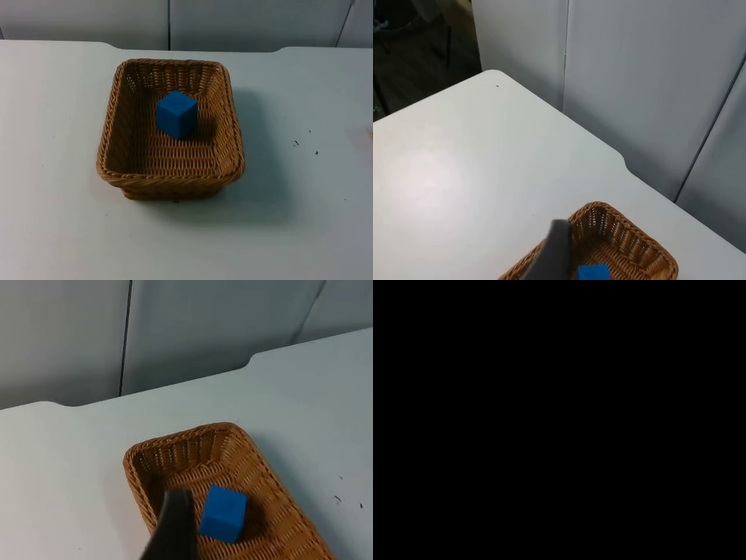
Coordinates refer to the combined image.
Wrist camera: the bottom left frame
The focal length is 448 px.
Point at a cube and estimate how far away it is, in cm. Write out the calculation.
Position in the image: (223, 514)
Opposite edges: (216, 539), (231, 490)
Apparent size = sqrt((231 - 216)^2 + (539 - 490)^2) = 51 px
Actual size ≈ 6.8 cm
Depth = focal length * actual size / apparent size = 448 * 6.8 / 51 = 59.7 cm
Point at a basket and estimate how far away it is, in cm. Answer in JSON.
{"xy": [137, 476], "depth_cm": 59.5}
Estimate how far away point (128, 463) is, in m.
0.609
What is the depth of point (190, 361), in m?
0.879
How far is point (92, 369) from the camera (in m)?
0.789
